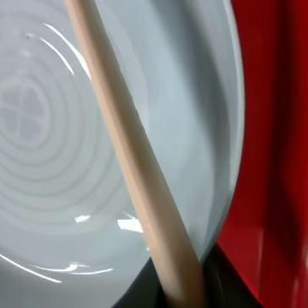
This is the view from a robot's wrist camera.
Q1. Tell me how far into the scene the plate at 27,128 sits, measured from the camera. Round it.
A1. The depth is 13 cm.

Q2. How far is point 294,180 from where the picture was taken? Round it.
A2. Point 294,180 sits about 9 cm away.

Q3. How far is point 239,228 from where the picture was taken? Round it.
A3. Roughly 10 cm.

Q4. Is point 159,285 at a shallower depth than point 82,113?
A4. Yes.

Q5. Find the depth of point 57,198. Round it.
A5. About 13 cm from the camera.

Q6. i need the depth for point 108,225
Round it.
A6. Approximately 12 cm.

Q7. Taking depth into account, what's the distance between point 57,198 and the plate at 27,128? Round it.
A7. Just about 3 cm.

Q8. Find the distance between point 235,235 and the camera. Round it.
A8. 11 cm, roughly.

